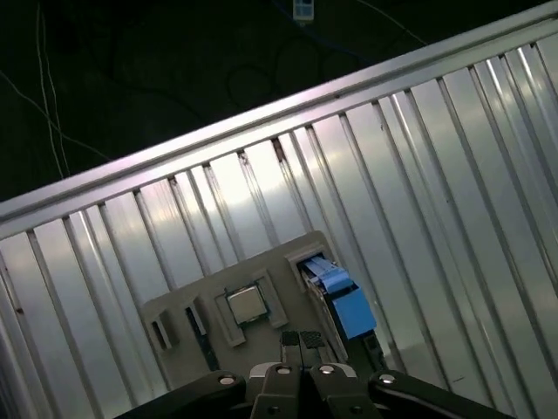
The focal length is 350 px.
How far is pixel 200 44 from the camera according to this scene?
1203 millimetres

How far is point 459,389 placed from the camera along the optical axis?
1.239ft

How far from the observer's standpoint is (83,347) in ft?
1.195

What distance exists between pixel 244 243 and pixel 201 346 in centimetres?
11.3

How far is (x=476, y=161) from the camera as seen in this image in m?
0.389

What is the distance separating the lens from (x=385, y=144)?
386mm

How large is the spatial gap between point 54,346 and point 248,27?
117.3 centimetres

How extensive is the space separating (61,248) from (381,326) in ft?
1.167

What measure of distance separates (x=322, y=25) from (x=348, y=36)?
3.99 inches

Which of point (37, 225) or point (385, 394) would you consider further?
point (37, 225)

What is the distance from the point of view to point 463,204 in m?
0.387

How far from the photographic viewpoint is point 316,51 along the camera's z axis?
1.229 meters

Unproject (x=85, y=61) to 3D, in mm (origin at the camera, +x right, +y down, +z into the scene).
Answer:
(-663, -527, 1188)

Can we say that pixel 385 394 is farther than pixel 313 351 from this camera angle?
No

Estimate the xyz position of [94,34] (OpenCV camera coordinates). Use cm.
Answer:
(-63.4, -62.2, 118.9)

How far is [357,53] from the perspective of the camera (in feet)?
4.069

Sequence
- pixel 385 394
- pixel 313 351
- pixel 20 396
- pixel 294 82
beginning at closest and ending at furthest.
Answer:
1. pixel 385 394
2. pixel 313 351
3. pixel 20 396
4. pixel 294 82

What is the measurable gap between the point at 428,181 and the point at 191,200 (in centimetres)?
26.4

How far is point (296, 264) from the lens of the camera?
337mm

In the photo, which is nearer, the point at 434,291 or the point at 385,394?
the point at 385,394

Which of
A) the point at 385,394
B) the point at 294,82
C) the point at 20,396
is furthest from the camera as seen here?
the point at 294,82

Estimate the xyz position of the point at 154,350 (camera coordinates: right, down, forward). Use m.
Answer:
(-0.130, 0.146, 0.367)

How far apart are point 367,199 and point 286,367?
0.291m
